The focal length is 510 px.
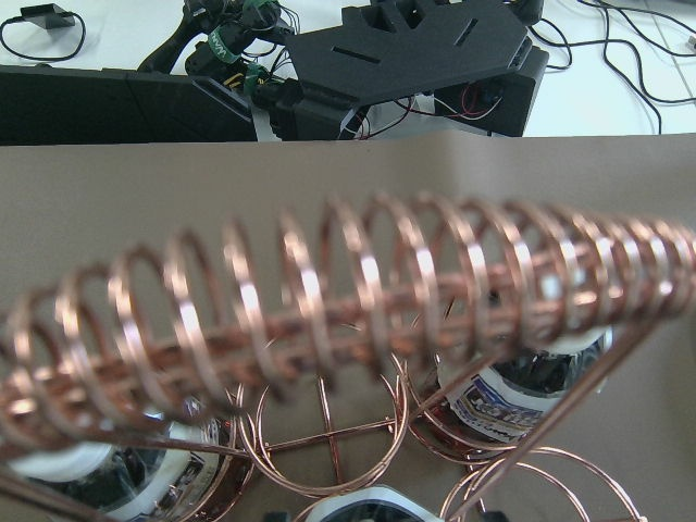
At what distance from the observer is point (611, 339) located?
0.658ft

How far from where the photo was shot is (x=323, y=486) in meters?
0.338

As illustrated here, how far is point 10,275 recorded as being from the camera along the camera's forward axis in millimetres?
413

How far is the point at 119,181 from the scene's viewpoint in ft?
1.503

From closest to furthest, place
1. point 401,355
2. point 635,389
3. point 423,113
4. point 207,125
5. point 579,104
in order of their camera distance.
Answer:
point 401,355, point 635,389, point 207,125, point 423,113, point 579,104

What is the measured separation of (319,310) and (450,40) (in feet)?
1.654

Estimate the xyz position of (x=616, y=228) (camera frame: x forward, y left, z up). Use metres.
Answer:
(0.092, -0.049, 0.006)

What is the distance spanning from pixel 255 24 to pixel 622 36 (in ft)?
1.697

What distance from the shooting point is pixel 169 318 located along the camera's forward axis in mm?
396

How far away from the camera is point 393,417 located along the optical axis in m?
0.358

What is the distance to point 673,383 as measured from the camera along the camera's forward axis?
0.370 meters

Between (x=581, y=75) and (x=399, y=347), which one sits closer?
(x=399, y=347)

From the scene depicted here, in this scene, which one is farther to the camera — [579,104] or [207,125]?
[579,104]

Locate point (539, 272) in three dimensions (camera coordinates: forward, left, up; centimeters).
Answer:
(9.0, -3.4, -0.2)

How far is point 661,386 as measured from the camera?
1.213ft

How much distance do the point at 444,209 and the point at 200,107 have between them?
0.426 meters

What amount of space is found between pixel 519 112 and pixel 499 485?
15.39 inches

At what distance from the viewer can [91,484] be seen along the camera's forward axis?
0.168 m

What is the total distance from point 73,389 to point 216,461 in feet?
0.566

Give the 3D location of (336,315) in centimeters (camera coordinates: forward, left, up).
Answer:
(7.9, 0.2, -0.8)

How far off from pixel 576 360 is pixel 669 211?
1.085 ft

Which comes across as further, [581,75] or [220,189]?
[581,75]

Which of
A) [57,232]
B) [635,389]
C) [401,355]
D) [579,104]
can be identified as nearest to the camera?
[401,355]
